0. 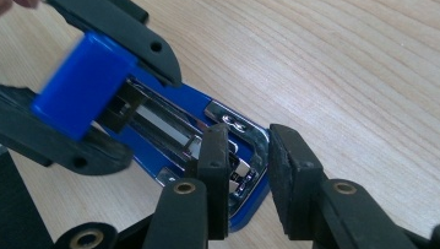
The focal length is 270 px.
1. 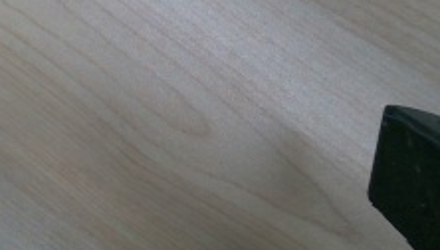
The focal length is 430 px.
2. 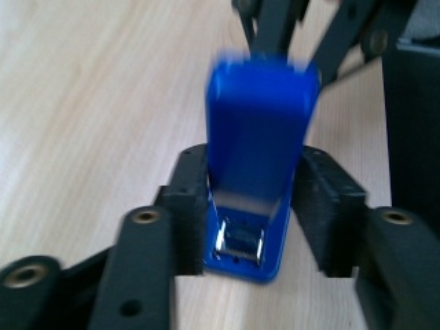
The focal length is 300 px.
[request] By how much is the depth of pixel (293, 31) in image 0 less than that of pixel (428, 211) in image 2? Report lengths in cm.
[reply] 11.2 cm
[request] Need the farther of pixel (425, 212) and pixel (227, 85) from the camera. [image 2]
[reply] Pixel (425, 212)
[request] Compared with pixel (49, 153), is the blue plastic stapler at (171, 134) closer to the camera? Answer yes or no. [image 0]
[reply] No
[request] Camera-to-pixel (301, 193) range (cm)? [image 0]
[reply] 6.6 cm
